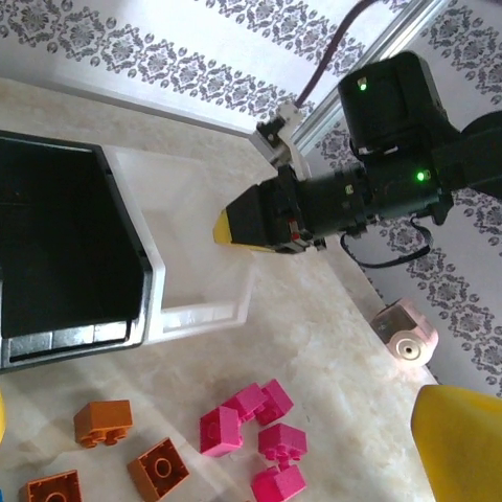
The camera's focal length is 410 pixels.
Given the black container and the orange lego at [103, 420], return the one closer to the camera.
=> The orange lego
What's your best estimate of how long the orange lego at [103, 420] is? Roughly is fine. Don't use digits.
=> Four centimetres
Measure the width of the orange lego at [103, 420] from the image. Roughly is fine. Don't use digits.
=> Three centimetres
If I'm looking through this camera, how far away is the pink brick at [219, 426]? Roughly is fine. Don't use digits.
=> Thirty-three centimetres
